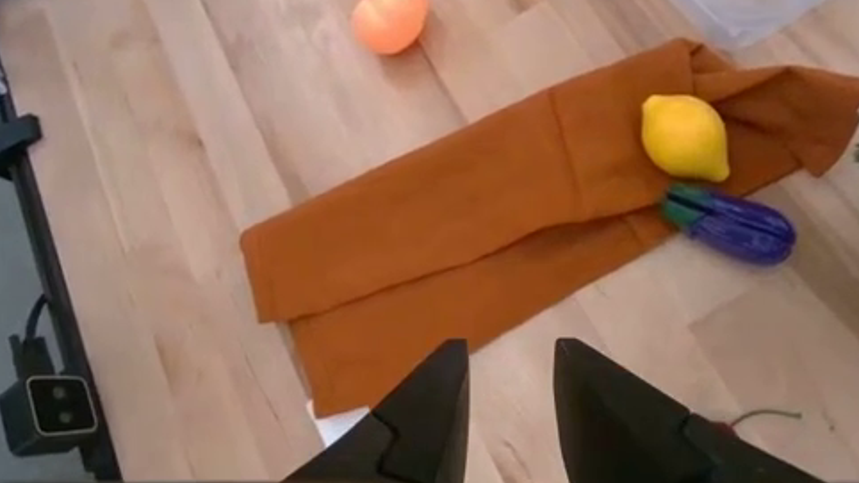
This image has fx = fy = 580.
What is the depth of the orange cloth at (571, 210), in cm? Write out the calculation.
Real span ≈ 12.5 cm
Edges: (519, 104), (603, 273)
Apparent span = √((603 − 519)² + (273 − 104)²) = 189 px
Distance = focal length × real span / apparent span = 580 × 12.5 / 189 = 38.4 cm
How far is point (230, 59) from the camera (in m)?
0.465
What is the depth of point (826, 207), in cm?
33.6
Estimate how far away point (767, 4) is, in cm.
37.0
